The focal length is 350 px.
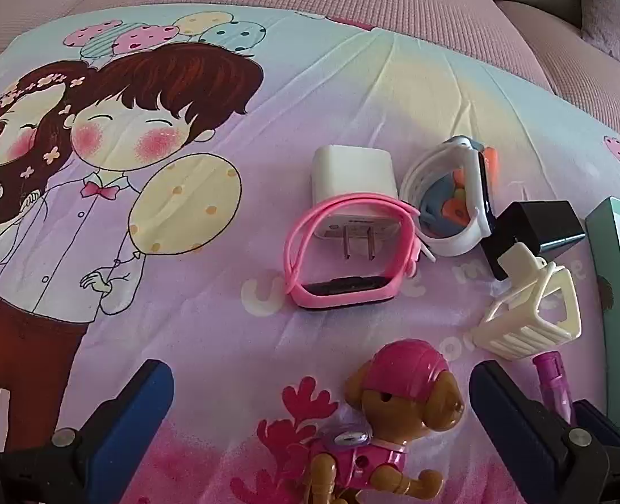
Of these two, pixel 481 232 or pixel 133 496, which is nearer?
pixel 133 496

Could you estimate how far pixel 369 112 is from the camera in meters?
0.223

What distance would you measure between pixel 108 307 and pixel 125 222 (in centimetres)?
4.9

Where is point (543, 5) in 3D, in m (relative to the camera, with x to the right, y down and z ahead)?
(0.584, -0.636, 0.568)

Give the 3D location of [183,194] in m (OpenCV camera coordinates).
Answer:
(-0.070, -0.032, 0.181)

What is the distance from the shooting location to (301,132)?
20.7cm

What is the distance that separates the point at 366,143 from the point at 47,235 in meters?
0.201

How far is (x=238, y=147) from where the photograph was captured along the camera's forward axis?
197mm

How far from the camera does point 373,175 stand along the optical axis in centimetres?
16.9

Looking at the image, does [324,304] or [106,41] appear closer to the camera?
[324,304]

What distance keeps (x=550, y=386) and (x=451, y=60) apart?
296 millimetres

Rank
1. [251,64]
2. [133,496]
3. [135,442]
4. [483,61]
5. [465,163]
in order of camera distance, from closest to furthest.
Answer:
[135,442] → [133,496] → [465,163] → [251,64] → [483,61]

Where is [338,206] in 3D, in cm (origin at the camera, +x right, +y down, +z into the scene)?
(1.2, -1.9, 14.5)

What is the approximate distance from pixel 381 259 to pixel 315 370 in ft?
0.204

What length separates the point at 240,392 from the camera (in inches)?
5.35

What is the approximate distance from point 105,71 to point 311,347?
0.263 m

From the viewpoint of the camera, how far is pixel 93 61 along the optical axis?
22.8cm

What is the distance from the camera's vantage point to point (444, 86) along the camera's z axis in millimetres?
254

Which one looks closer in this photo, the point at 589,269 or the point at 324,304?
the point at 324,304

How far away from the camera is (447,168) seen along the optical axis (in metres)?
0.177

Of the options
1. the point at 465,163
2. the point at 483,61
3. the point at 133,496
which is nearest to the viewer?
the point at 133,496

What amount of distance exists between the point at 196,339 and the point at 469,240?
0.133 metres

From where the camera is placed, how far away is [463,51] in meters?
0.330
